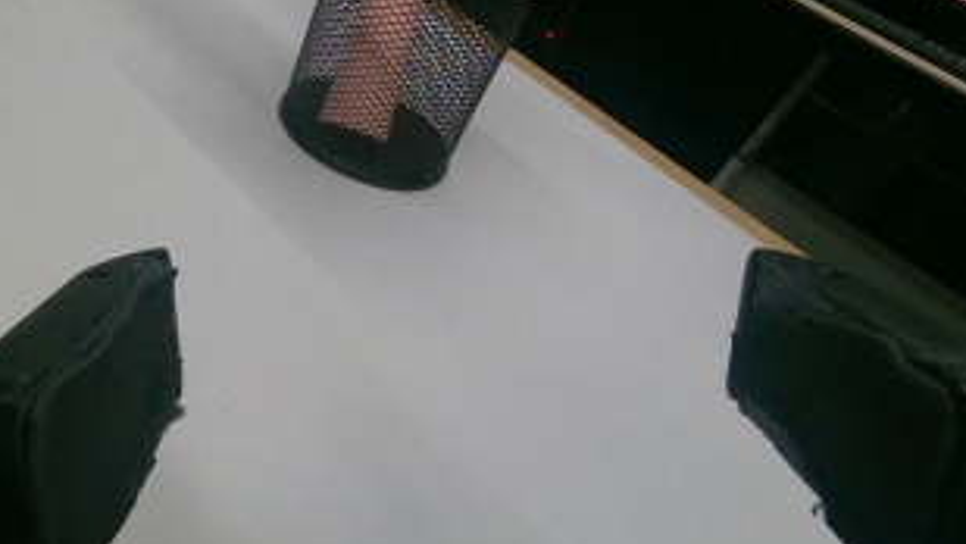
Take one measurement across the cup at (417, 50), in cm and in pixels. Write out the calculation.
True size: about 7.6 cm
Endpoints: (315, 11), (490, 79)
Size in pixels = sqrt((490 - 315)^2 + (79 - 11)^2) = 188 px
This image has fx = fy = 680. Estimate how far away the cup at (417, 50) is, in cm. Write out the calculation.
Depth = focal length * true size / size in pixels = 680 * 7.6 / 188 = 27.5 cm
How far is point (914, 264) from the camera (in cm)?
147.7
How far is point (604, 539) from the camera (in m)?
0.192
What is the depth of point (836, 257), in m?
1.522
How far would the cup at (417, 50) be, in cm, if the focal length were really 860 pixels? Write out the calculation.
Depth = focal length * true size / size in pixels = 860 * 7.6 / 188 = 34.8 cm
